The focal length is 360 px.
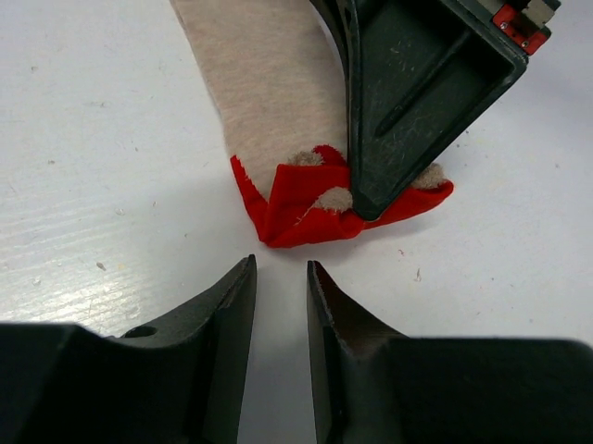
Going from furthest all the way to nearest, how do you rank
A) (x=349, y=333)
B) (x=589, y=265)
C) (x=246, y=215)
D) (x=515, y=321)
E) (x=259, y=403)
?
(x=589, y=265), (x=515, y=321), (x=246, y=215), (x=259, y=403), (x=349, y=333)

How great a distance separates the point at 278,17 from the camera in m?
0.210

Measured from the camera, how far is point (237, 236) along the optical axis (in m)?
0.168

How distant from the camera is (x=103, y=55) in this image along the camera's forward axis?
0.178 m

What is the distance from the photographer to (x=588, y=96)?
0.288 meters

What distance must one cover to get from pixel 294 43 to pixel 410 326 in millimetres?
168

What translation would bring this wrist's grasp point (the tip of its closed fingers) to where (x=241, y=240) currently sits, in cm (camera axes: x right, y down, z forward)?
(-1.9, -1.0, 1.9)

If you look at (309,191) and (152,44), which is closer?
(309,191)

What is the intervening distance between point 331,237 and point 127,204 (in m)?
0.090

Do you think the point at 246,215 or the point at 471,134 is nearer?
the point at 246,215

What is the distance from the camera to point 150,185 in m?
0.164

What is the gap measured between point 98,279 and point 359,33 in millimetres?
144

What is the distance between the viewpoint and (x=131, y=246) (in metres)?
0.154

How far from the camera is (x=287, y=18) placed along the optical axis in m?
0.212

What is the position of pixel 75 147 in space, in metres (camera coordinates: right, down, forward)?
(-0.098, -0.034, 0.160)

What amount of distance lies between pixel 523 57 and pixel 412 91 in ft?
0.126

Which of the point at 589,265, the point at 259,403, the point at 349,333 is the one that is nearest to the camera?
the point at 349,333

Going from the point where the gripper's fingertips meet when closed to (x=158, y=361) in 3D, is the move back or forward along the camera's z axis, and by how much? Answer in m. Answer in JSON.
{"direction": "back", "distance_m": 0.103}

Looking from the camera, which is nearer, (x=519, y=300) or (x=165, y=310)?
(x=165, y=310)

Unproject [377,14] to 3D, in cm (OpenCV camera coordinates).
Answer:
(3.3, -8.4, 14.3)

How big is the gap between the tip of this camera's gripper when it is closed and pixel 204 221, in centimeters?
4.4

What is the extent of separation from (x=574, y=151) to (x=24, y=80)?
339 millimetres

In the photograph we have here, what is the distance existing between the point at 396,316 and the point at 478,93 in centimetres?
10.6

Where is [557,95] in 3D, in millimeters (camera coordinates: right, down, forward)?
(202, -99, 276)

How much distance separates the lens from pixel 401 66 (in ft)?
0.474

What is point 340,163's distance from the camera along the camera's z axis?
17.8cm

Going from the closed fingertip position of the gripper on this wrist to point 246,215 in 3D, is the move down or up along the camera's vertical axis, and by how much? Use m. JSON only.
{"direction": "up", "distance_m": 0.022}
